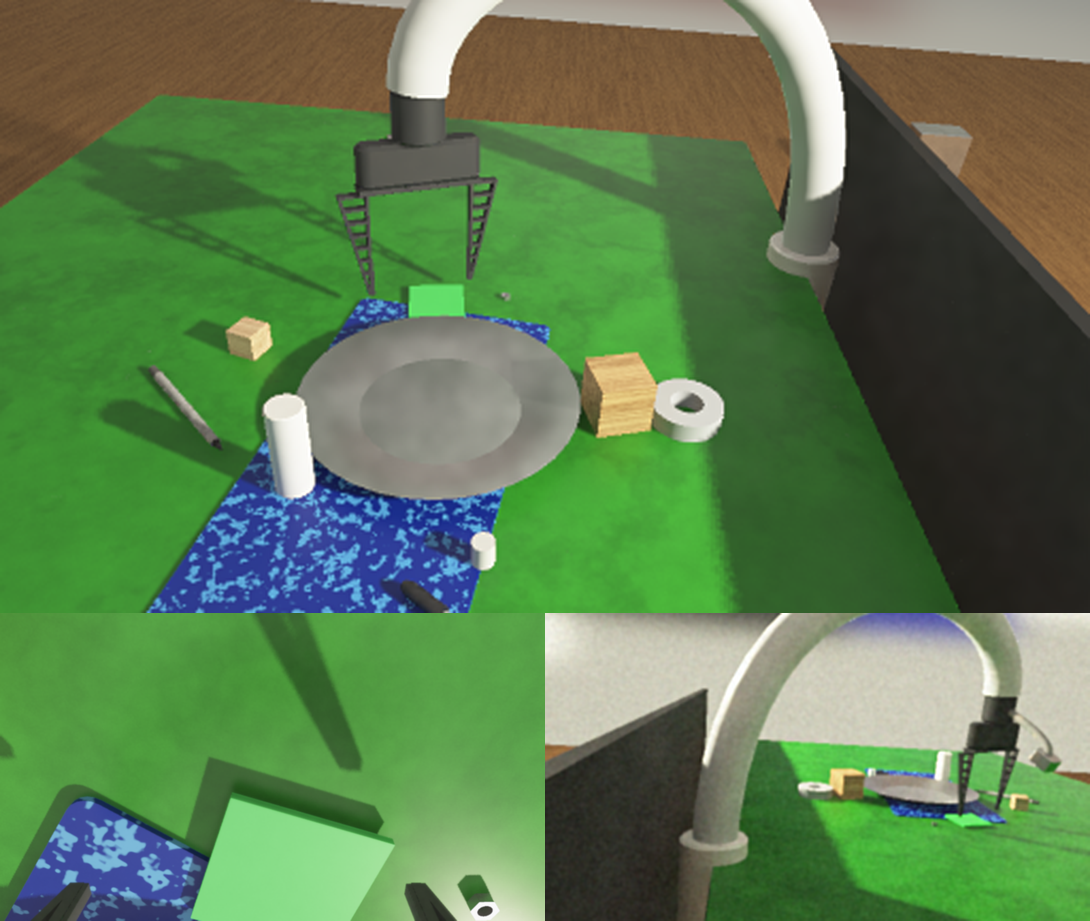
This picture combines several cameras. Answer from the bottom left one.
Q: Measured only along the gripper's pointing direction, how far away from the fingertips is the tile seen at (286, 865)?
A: Approximately 14 mm.
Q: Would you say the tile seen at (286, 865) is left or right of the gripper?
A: Right!
